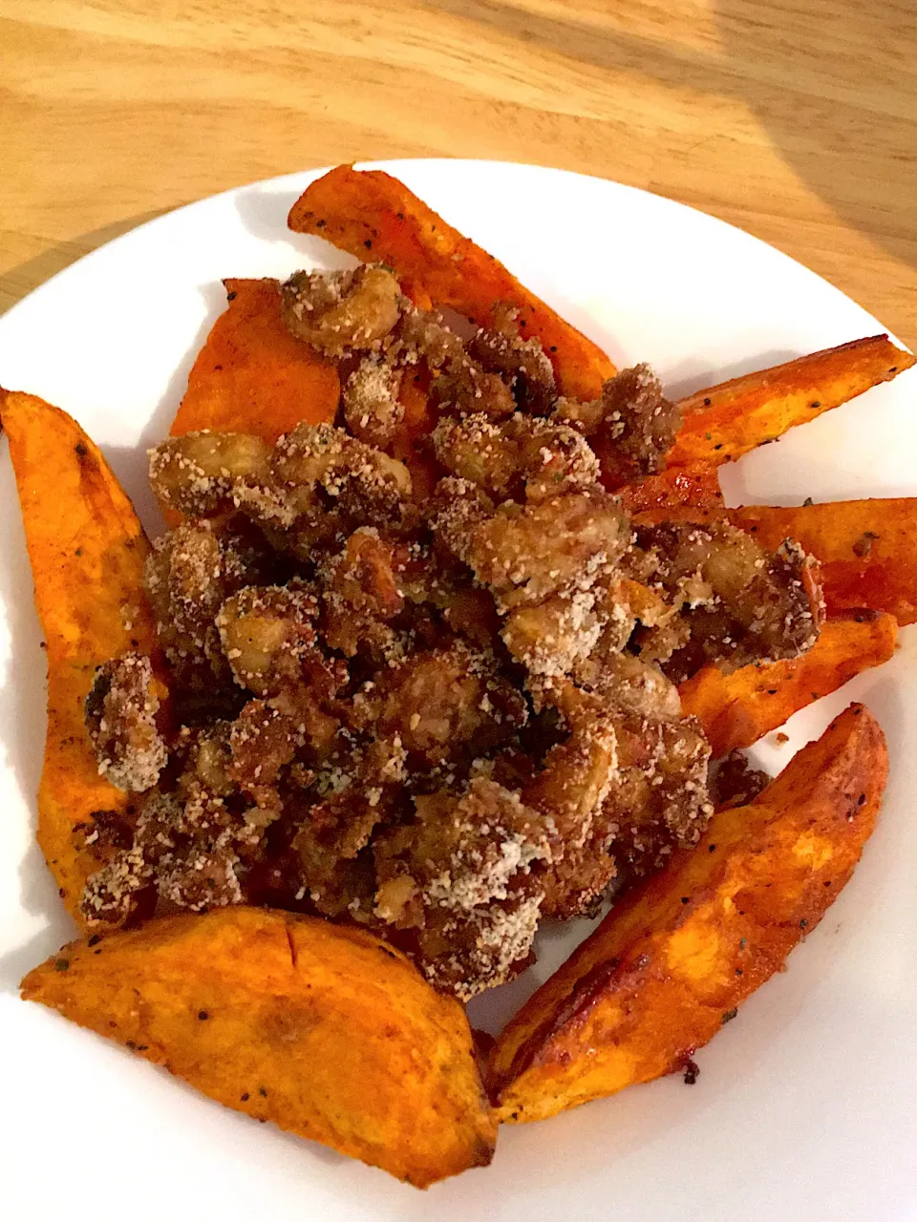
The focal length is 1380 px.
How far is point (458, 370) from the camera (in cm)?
34.3
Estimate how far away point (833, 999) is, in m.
0.33
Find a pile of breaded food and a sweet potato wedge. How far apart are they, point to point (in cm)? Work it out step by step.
Pile of breaded food: at (424, 649), depth: about 31.7 cm
Sweet potato wedge: at (290, 1033), depth: about 29.4 cm
Gap across the image: about 8.6 cm
Depth gap = 31.7 - 29.4 = 2.3 cm
Straight-line distance = sqrt(gap across the image^2 + depth gap^2) = sqrt(8.6^2 + 2.3^2) = 8.9 cm
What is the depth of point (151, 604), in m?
0.33
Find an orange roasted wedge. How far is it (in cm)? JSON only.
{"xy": [694, 933], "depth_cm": 30.1}
